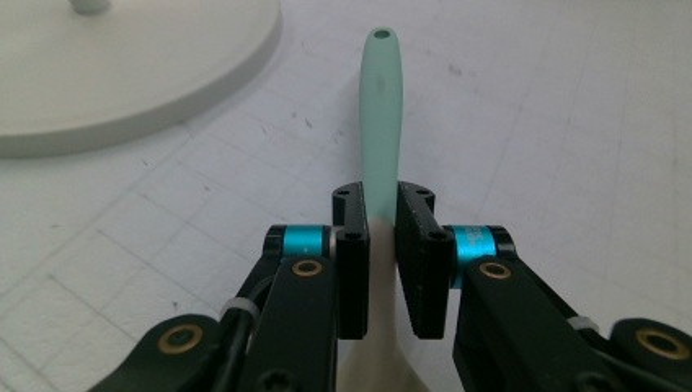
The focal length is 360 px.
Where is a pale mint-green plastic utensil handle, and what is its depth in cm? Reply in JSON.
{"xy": [381, 67], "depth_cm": 14.8}
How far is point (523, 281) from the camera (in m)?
0.066
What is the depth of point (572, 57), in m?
0.221
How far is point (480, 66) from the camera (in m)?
0.210
